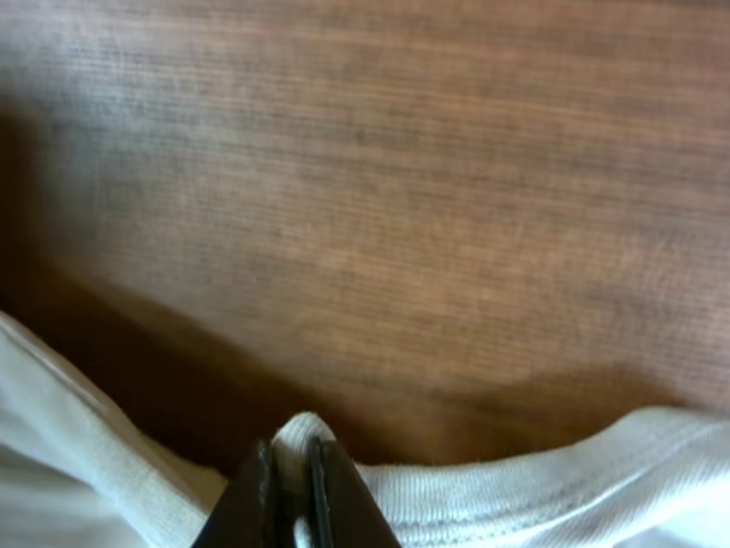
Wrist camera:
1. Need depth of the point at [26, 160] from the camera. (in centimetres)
15.3 centimetres
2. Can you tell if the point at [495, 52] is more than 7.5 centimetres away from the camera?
yes
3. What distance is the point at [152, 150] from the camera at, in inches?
5.8 inches
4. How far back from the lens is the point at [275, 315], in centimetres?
14.7 centimetres
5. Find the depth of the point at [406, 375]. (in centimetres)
14.5 centimetres
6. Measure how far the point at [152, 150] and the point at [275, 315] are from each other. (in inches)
2.2 inches
